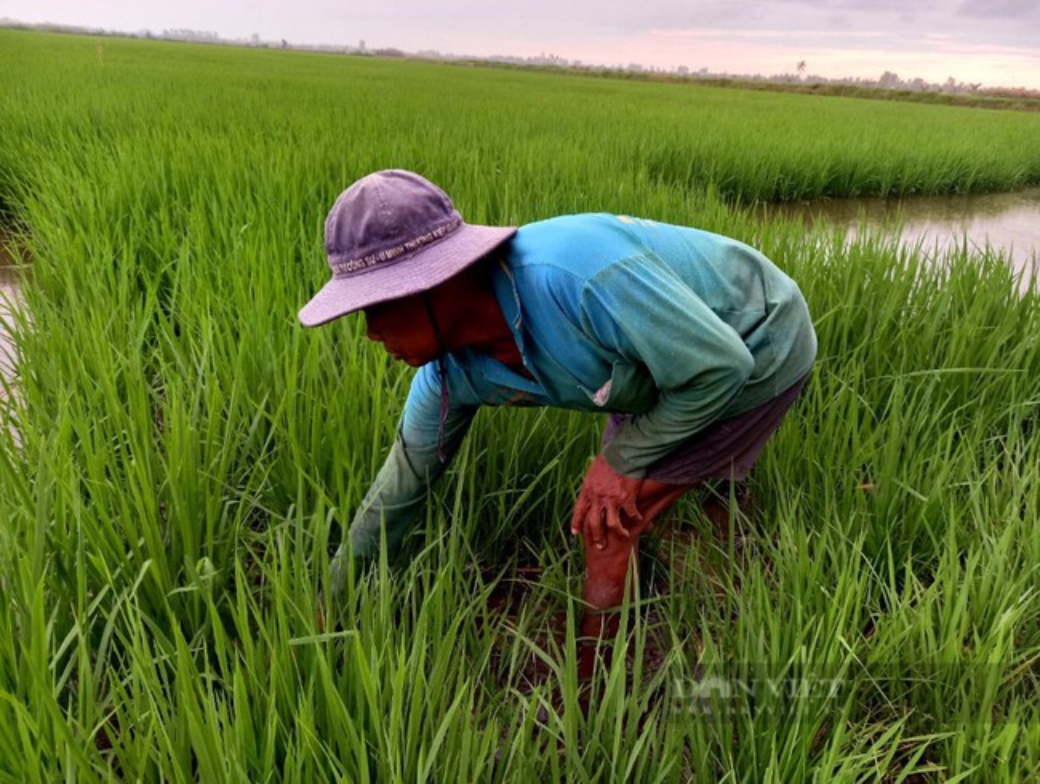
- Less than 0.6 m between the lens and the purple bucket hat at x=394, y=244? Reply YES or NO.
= NO
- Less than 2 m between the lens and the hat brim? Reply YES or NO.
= YES
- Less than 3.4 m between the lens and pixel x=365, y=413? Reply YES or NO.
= YES
